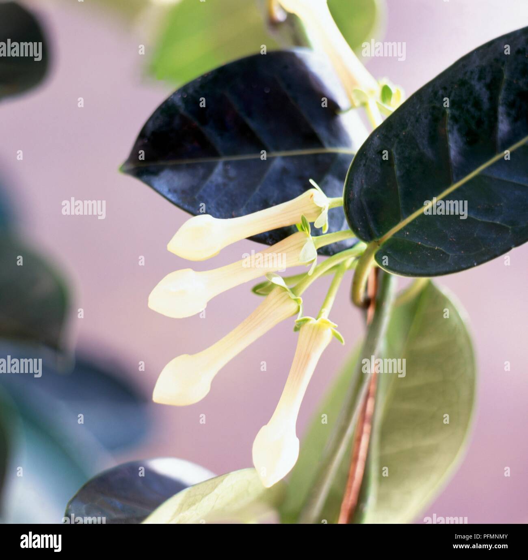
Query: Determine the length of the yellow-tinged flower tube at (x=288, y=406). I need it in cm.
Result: 3.7 centimetres.
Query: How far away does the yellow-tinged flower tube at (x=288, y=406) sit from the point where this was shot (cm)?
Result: 17.5 centimetres.
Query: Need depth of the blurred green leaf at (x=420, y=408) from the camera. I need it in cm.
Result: 22.0 centimetres.
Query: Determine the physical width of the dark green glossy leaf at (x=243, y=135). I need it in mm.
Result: 43 millimetres.
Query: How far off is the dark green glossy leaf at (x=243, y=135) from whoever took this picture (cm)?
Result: 19.0 centimetres.
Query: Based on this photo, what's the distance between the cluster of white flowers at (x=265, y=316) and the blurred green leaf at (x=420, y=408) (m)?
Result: 0.067 metres.
